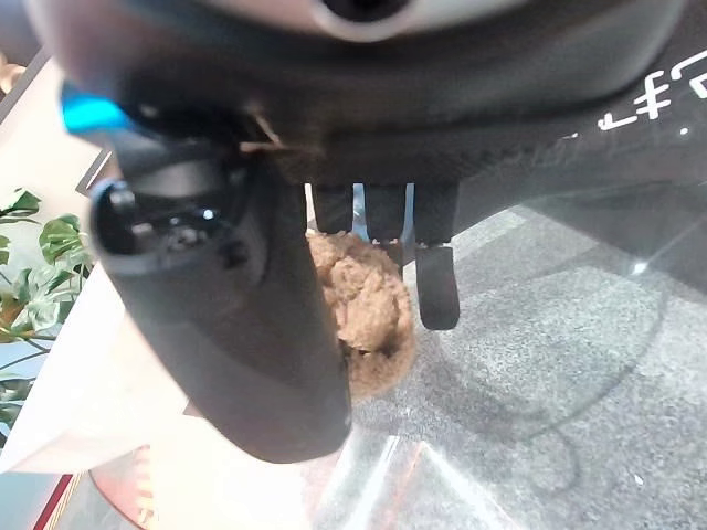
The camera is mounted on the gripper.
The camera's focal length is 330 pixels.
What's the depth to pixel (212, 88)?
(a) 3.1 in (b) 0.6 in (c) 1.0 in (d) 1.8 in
d
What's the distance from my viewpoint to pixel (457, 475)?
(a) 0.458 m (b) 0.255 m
a
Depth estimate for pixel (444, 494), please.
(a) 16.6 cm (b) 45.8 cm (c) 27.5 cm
b
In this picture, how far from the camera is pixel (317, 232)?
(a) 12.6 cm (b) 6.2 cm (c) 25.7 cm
a
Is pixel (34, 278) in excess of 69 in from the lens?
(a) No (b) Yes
a
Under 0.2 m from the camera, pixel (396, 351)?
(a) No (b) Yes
b
